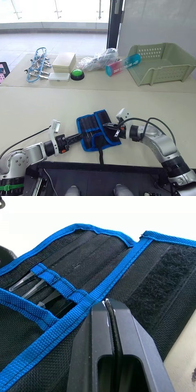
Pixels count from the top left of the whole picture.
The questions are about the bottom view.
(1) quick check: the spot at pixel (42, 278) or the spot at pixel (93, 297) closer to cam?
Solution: The spot at pixel (93, 297)
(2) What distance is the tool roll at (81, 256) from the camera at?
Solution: 6.1 inches
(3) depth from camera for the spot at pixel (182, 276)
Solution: 4.8 inches
